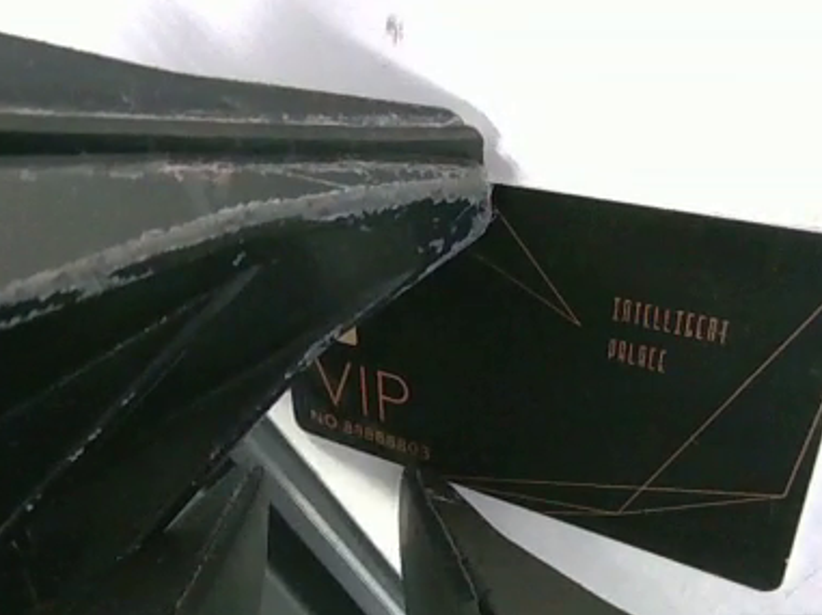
Prompt: How far apart sideways are the gripper tips and the black credit card, and in what direction?
A) 39mm to the right B) 39mm to the left
Response: A

